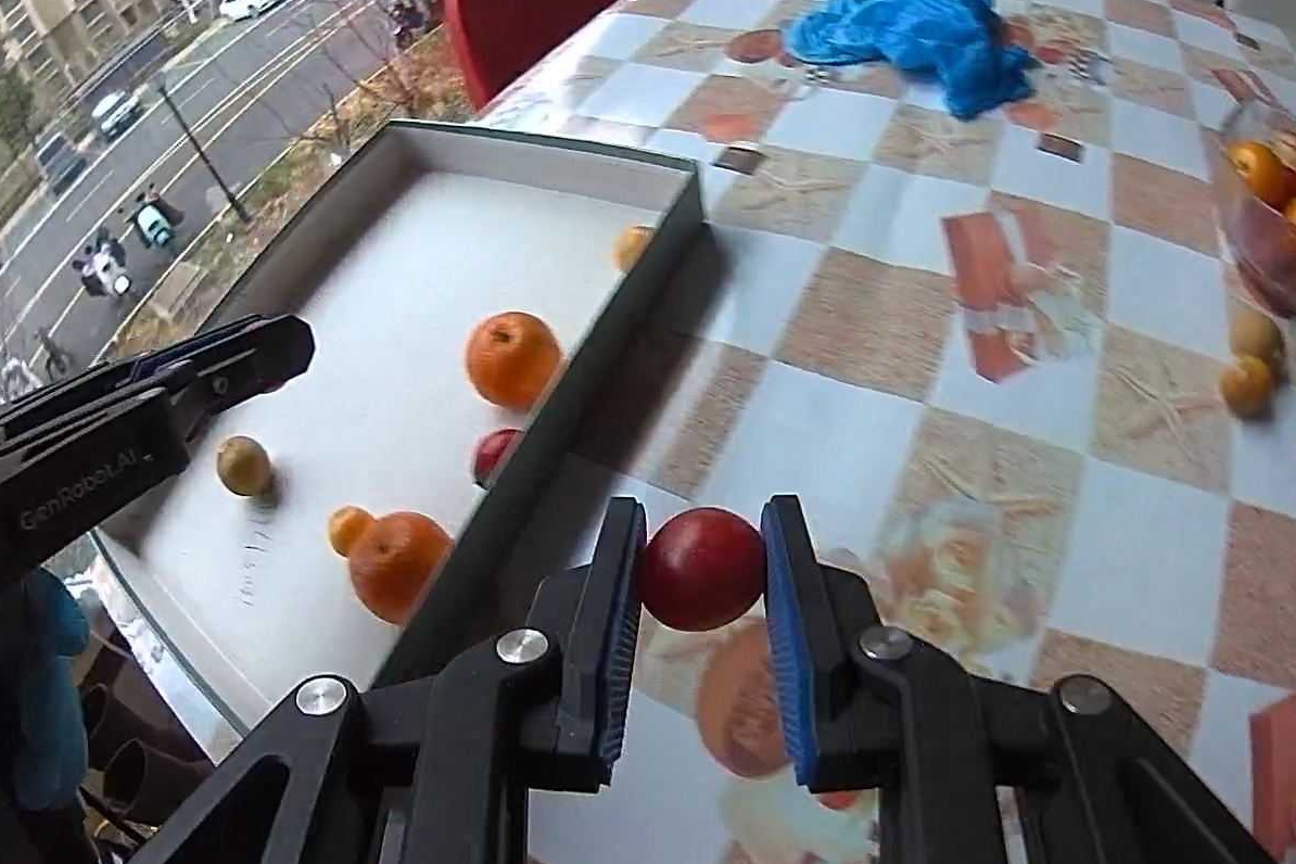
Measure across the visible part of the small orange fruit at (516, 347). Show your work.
Real size ~ 3.7 cm
Edge pixels: (483, 397), (537, 317)
Size in the image = sqrt((537 - 483)**2 + (397 - 317)**2) = 97 px
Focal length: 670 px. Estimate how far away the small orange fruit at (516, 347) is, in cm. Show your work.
Distance from the camera = focal length * real size / size in the image = 670 * 3.7 / 97 = 25.6 cm
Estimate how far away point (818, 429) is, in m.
0.24
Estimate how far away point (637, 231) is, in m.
0.28
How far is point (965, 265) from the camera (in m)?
0.27
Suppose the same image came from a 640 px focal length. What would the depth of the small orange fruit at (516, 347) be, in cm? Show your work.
Distance from the camera = focal length * real size / size in the image = 640 * 3.7 / 97 = 24.4 cm
